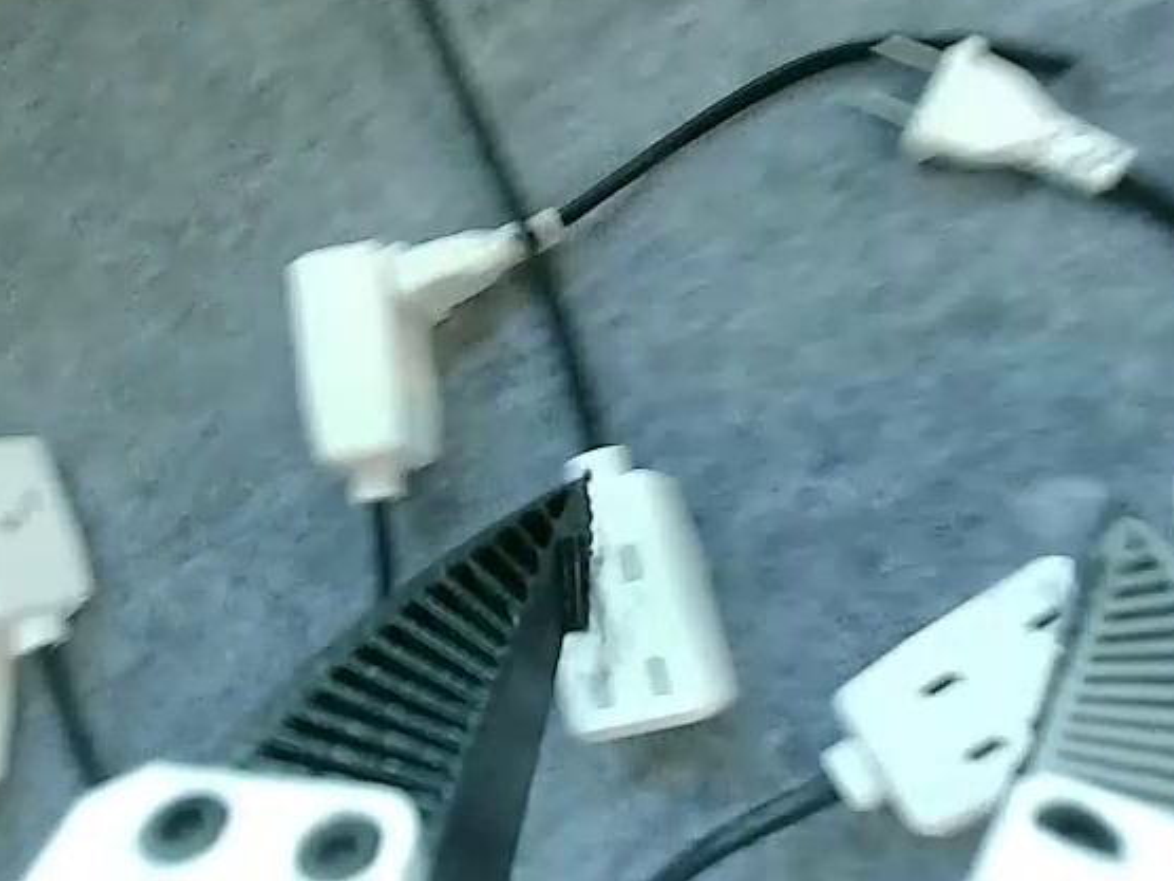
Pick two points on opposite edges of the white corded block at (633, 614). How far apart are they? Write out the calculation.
Actual size ≈ 6.3 cm
Edge pixels: (606, 448), (653, 731)
Apparent size = √((653 - 606)² + (731 - 448)²) = 287 px
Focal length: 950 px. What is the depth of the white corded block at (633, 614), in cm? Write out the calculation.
Depth = focal length × actual size / apparent size = 950 × 6.3 / 287 = 20.9 cm
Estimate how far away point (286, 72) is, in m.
0.308
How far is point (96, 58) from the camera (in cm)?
34.0
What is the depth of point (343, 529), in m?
0.252
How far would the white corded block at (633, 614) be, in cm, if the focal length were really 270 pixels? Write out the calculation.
Depth = focal length × actual size / apparent size = 270 × 6.3 / 287 = 5.9 cm
